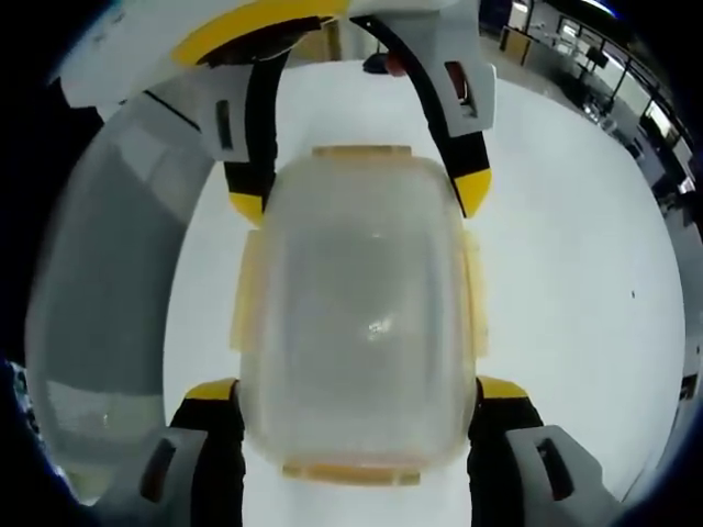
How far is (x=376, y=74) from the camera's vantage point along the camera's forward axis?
298 mm

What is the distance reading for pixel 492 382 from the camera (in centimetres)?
8.4

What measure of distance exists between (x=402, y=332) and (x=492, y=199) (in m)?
0.169

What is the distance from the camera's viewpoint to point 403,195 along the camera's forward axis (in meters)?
0.139

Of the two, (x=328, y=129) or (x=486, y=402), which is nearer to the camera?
(x=486, y=402)

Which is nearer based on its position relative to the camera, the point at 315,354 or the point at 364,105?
the point at 315,354

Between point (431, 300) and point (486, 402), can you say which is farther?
point (431, 300)

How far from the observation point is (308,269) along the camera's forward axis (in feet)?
0.448

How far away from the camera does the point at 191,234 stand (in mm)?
205

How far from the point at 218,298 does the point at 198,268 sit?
4.3 cm

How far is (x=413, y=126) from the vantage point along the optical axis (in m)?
0.236

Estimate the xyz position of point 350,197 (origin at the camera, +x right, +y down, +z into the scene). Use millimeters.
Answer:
(-3, -46, 141)

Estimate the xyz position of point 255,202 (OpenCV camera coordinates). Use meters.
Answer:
(-0.055, -0.038, 0.117)

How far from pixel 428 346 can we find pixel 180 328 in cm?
21.4

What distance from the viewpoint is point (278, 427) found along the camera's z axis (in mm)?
100

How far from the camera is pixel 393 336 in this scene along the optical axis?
0.410 feet

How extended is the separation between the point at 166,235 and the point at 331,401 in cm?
25.4

